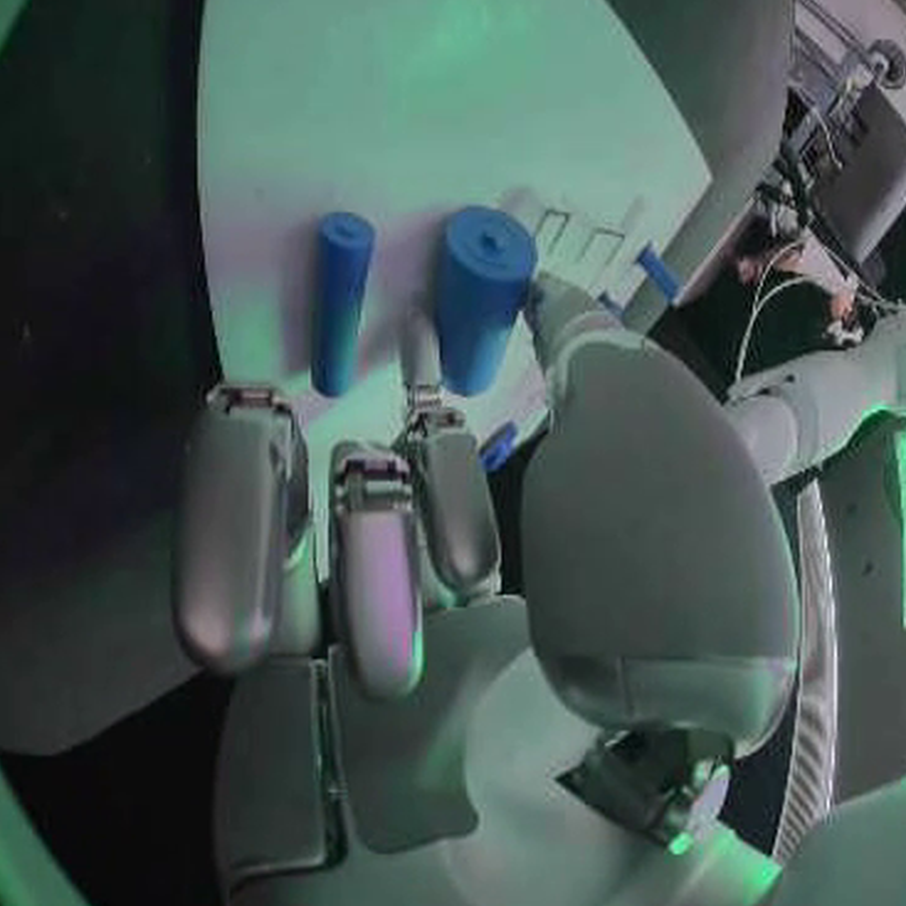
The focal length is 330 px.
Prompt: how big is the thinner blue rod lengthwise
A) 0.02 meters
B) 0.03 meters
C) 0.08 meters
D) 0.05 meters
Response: D)

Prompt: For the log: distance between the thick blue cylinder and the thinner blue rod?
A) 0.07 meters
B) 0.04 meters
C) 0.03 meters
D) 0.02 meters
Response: B)

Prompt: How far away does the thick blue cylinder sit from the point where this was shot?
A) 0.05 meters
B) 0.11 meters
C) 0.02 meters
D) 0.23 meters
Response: B)

